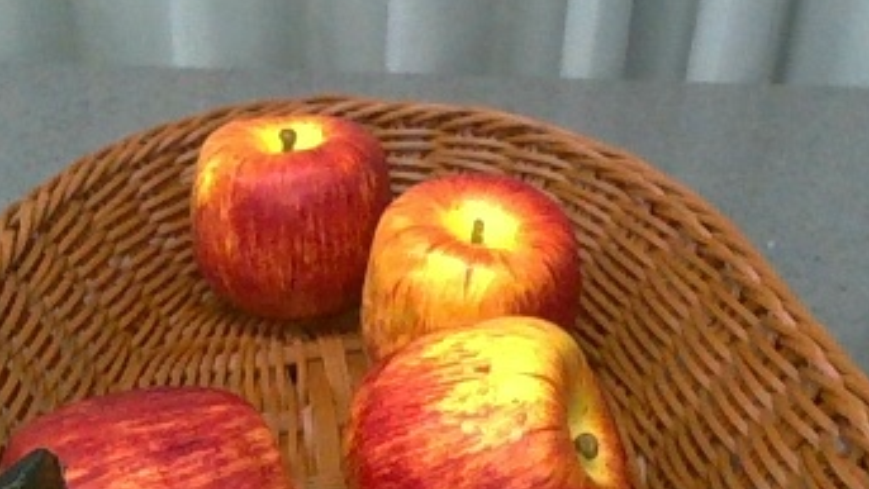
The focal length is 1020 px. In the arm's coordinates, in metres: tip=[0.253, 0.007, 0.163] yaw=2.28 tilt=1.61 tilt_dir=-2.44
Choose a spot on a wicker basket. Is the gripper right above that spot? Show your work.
Wicker basket: pixel (766, 282)
Where the gripper would land: below the picture
Error right in the picture ≈ 0.105 m
Error up in the picture ≈ 0.172 m
Picture right, in the arm's axes = (cos(yaw), sin(yaw)) = (cos(2.28), sin(2.28)) = (-0.651, 0.759)
Picture up, in the arm's axes = (-sin(yaw), cos(yaw)) = (-0.759, -0.651)
Move = error right × picture right + error up × picture up = 0.105 × (-0.651, 0.759) + 0.172 × (-0.759, -0.651) = (-0.199, -0.032) m
New position = tip + move = (0.253, 0.007) + (-0.199, -0.032) = (0.054, -0.025) m
Distance to move = √((-0.199)² + (-0.032)²) = 0.202 m
Lined up (within 0.02 m)? 0.202 ≥ 0.02, so no
